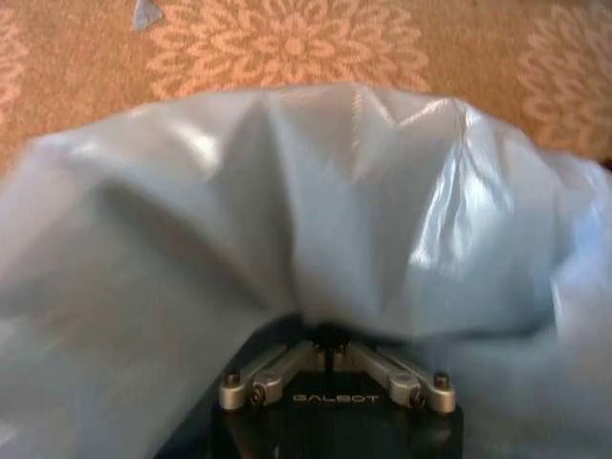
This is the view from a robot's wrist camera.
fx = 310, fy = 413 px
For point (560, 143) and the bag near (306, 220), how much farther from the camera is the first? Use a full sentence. Relative to the bag near (306, 220), point (560, 143) is further back by 14.6 in.
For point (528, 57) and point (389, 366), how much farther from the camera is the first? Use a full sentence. Relative to point (389, 366), point (528, 57) is further back by 16.7 in.
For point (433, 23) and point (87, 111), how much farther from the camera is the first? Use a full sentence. Relative to point (87, 111), point (433, 23) is further back by 5.0 in.
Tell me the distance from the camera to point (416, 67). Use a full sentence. From the lens, point (416, 67) is about 20.3 in away.
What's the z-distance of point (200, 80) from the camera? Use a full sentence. The distance between the lens and point (200, 80) is 18.4 in.
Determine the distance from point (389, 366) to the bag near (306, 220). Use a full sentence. The Euclidean distance from point (389, 366) to the bag near (306, 220) measures 2.2 in.
